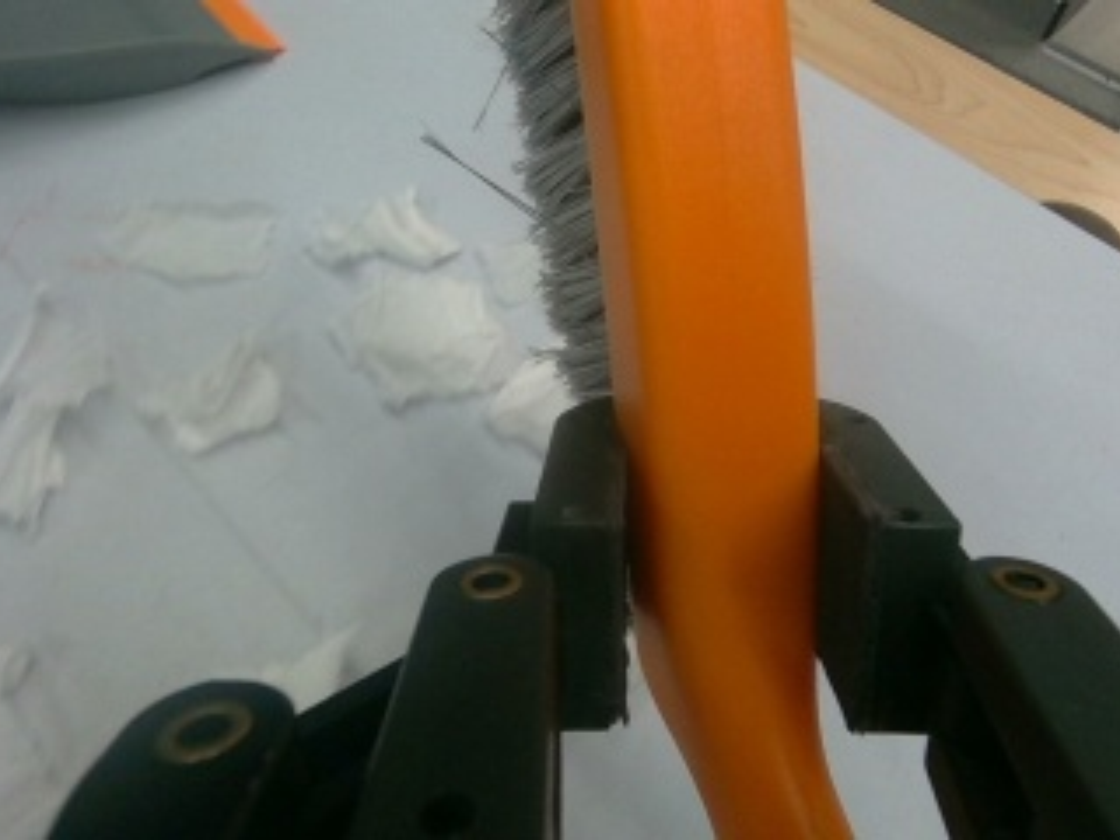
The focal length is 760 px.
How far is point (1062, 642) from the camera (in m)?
0.062
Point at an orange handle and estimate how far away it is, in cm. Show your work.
Pixel: (708, 295)
Opposite edges: (622, 429), (817, 408)
Apparent span = sqrt((817 - 622)**2 + (429 - 408)**2) = 196 px
Actual span ~ 2.3 cm
Depth = focal length * actual span / apparent span = 760 * 2.3 / 196 = 8.9 cm
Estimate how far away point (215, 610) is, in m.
0.205
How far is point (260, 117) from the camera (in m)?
0.305
